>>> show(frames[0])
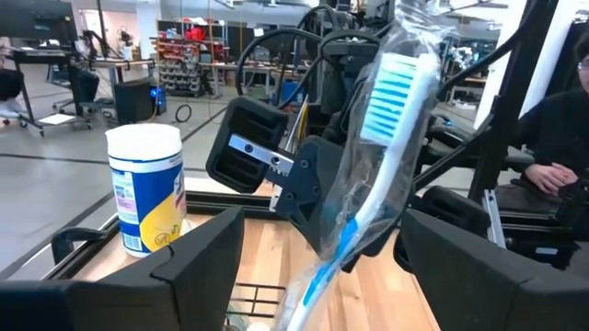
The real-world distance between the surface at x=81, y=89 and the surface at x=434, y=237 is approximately 440.1 centimeters.
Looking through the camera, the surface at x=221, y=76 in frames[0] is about 450.0 centimeters away.
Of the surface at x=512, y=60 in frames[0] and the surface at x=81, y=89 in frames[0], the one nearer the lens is the surface at x=512, y=60 in frames[0].
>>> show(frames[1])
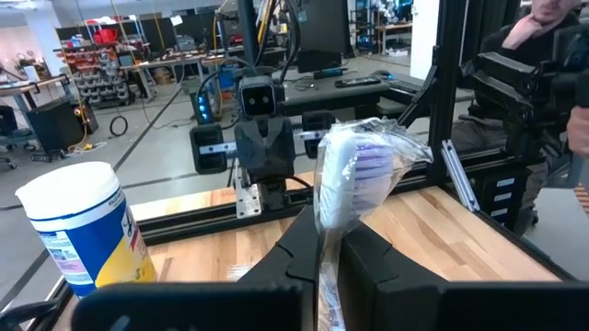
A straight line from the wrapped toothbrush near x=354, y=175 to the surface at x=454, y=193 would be 68.0 centimeters long.
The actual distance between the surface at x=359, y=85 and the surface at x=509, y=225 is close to 74.9 centimeters.
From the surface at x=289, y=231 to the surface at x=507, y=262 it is 51.3 centimeters.
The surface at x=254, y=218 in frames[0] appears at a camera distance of 64.4 centimeters.
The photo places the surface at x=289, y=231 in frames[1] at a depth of 8.5 centimeters.
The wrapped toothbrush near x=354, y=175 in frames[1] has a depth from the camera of 7.9 centimeters.
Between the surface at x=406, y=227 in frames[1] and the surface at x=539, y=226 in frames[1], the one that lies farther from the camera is the surface at x=539, y=226 in frames[1].
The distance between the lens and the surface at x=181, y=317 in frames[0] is 6.2 centimeters.
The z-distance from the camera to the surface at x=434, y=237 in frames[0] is 8.5 centimeters.
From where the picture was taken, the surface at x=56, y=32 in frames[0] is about 323.4 centimeters away.
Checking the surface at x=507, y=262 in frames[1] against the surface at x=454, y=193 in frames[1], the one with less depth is the surface at x=507, y=262 in frames[1].
